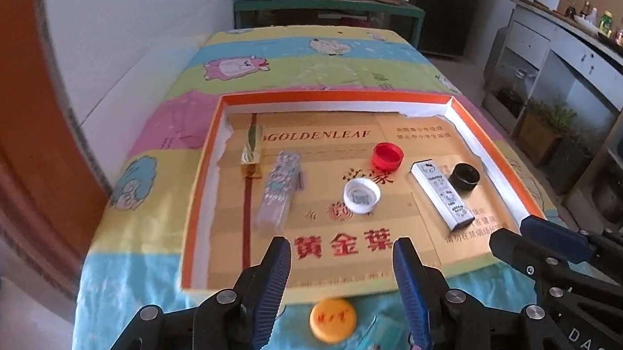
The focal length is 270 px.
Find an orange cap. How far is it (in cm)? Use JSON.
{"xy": [332, 318], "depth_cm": 15.5}
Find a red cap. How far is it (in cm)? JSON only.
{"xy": [387, 158], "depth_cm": 28.0}
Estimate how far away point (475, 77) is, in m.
1.951
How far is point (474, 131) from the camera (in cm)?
30.8
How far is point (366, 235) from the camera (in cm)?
21.4
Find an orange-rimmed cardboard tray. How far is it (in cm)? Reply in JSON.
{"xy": [340, 249], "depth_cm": 20.3}
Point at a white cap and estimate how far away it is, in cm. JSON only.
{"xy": [362, 194], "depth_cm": 23.3}
